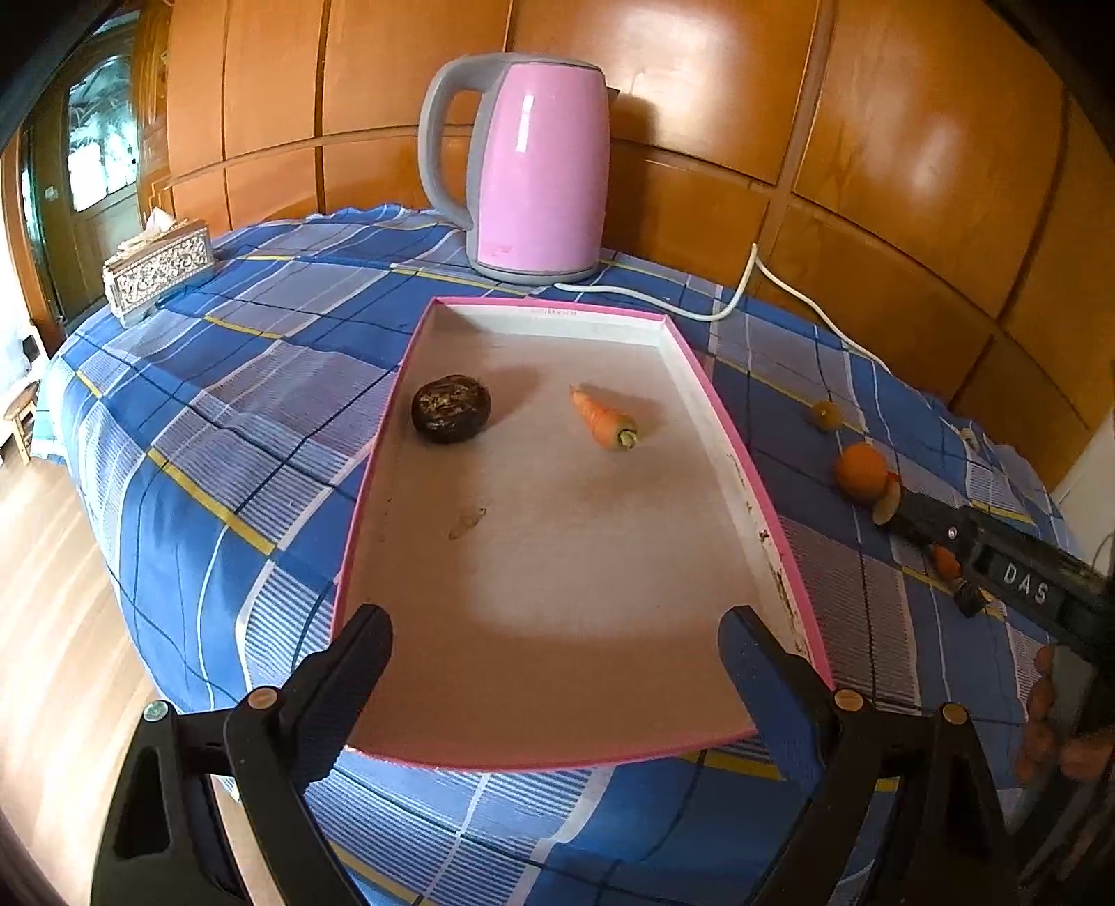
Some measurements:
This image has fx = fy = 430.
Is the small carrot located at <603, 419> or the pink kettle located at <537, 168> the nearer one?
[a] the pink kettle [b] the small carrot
b
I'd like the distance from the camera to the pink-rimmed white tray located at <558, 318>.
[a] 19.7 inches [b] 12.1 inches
b
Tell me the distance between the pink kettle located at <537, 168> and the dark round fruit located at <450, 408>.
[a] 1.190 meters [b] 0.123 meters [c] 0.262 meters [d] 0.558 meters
c
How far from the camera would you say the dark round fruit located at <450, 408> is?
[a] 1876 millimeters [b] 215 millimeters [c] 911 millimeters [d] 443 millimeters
b
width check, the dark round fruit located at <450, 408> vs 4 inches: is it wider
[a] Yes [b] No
b
